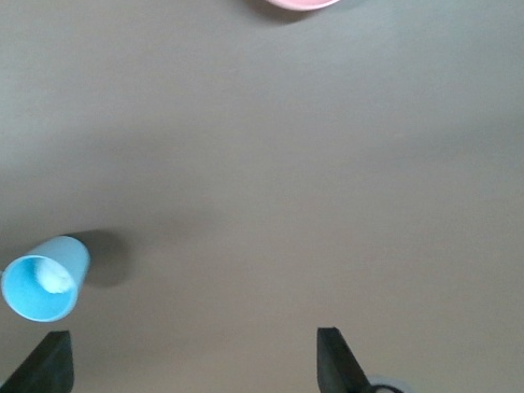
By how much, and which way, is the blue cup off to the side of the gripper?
left 0.193 m

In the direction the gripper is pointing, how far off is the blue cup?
about 0.304 m

